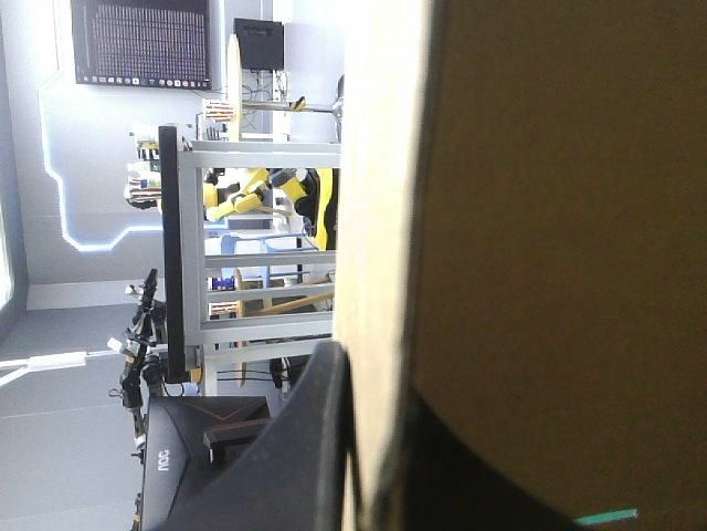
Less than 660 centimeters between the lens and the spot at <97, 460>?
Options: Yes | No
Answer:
Yes
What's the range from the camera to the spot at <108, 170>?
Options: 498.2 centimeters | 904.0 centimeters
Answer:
498.2 centimeters
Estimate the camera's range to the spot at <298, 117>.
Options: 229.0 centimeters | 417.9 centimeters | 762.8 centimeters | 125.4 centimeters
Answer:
417.9 centimeters
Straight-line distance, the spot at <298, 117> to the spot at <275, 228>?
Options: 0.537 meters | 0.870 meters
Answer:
0.870 meters
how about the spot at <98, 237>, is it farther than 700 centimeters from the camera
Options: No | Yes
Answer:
No
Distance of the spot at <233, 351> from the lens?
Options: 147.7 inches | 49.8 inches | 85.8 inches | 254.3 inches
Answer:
85.8 inches
